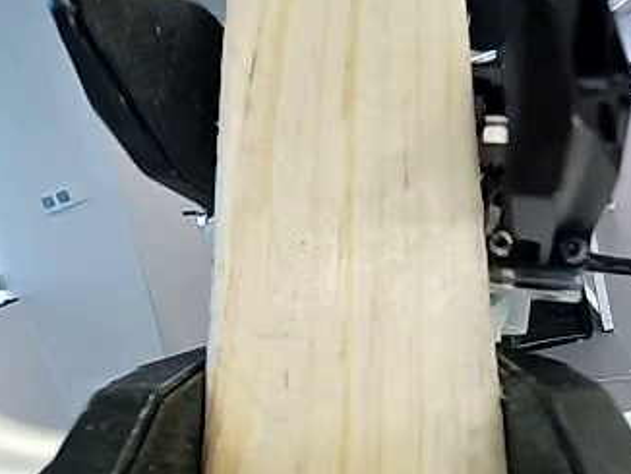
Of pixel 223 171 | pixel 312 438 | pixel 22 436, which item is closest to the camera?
pixel 312 438

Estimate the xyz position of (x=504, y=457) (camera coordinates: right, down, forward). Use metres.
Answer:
(0.026, 0.030, 0.075)

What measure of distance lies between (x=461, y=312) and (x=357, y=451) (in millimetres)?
25

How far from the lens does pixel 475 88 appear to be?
112 mm

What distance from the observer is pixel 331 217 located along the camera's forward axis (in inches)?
3.65

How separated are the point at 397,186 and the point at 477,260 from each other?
0.057ft

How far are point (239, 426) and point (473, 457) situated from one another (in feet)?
0.107

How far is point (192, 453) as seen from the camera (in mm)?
76

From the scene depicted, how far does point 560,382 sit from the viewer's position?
0.073 m

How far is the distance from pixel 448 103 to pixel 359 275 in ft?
0.116

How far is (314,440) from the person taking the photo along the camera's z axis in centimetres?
7.8

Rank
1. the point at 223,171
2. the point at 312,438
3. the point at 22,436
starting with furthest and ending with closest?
the point at 22,436, the point at 223,171, the point at 312,438

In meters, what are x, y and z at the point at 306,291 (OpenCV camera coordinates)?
(-0.001, 0.008, 0.087)

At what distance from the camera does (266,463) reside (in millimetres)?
77

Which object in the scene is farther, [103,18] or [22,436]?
[22,436]

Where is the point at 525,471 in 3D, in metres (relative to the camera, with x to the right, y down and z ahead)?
(0.027, 0.030, 0.070)

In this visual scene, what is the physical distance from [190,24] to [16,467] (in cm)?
23.8

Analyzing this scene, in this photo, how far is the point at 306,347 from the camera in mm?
84

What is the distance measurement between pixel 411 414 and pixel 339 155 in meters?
0.044

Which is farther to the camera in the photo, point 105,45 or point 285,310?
point 105,45

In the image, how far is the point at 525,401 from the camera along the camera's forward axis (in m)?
0.073

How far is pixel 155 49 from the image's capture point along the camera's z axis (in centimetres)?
13.2

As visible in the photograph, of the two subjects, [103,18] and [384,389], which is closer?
[384,389]
